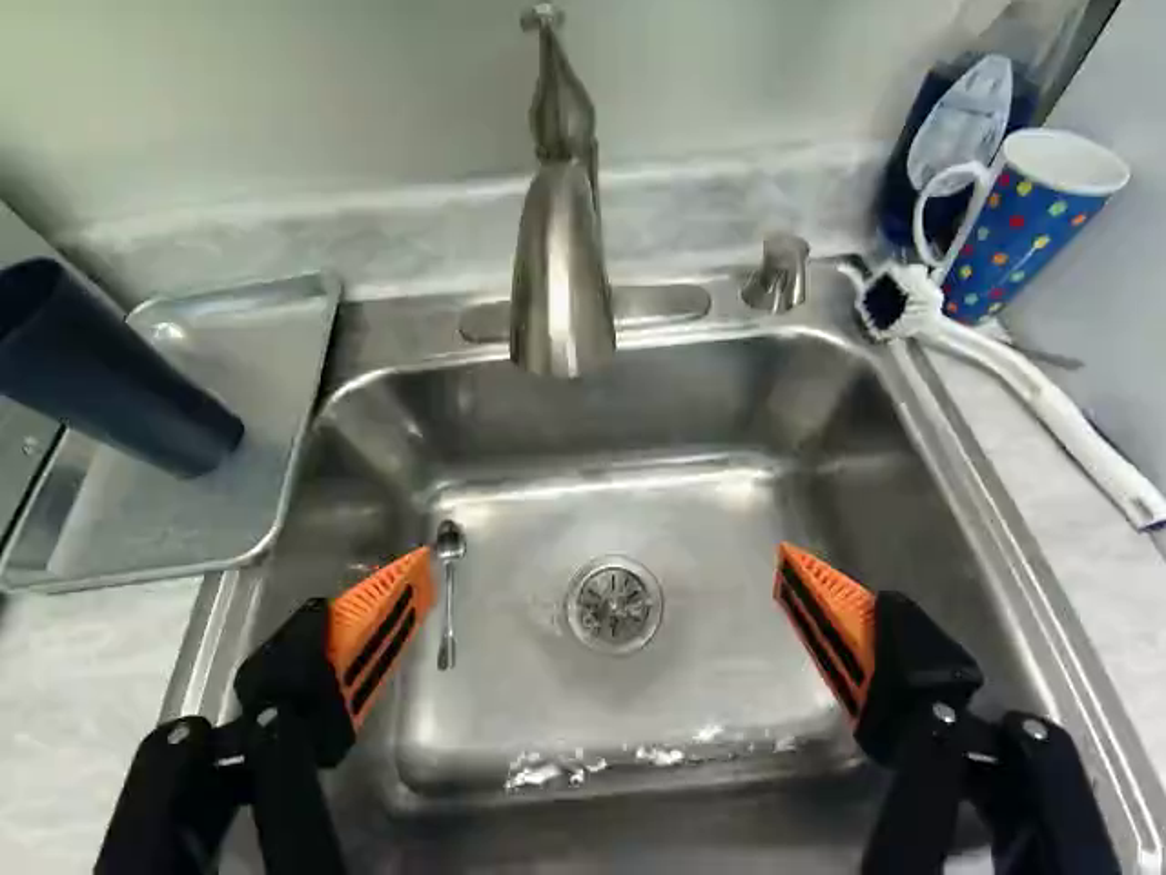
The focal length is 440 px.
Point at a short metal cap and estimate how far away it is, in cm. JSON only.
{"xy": [778, 274], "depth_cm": 42.3}
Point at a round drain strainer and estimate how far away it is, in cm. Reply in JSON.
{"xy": [613, 606], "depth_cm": 52.3}
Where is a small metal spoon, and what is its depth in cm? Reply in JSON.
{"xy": [450, 593], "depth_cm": 53.2}
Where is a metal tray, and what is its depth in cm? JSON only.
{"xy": [175, 518], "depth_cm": 35.9}
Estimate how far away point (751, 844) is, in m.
0.310
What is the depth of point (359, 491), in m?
0.449
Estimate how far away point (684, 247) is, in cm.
48.8
